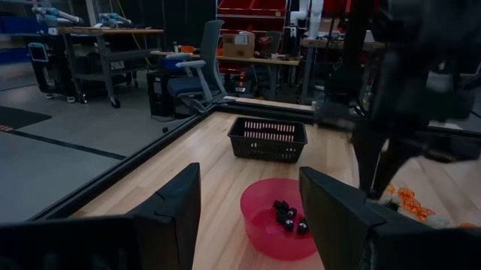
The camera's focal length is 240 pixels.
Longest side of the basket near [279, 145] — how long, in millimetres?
Approximately 152 millimetres
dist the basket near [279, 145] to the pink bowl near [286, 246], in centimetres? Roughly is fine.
Approximately 24 centimetres
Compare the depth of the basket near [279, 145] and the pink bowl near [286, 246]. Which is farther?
The basket
